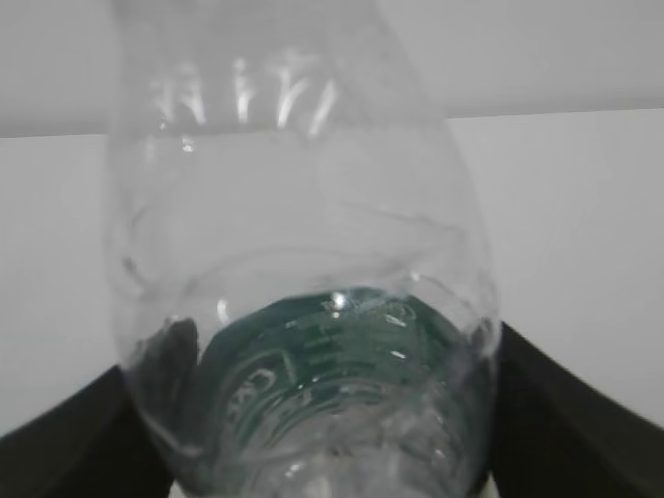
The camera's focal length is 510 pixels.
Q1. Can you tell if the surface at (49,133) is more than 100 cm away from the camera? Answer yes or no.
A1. no

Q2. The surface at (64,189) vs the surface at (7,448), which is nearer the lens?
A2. surface at (7,448)

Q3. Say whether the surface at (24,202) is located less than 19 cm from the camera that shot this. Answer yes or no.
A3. no

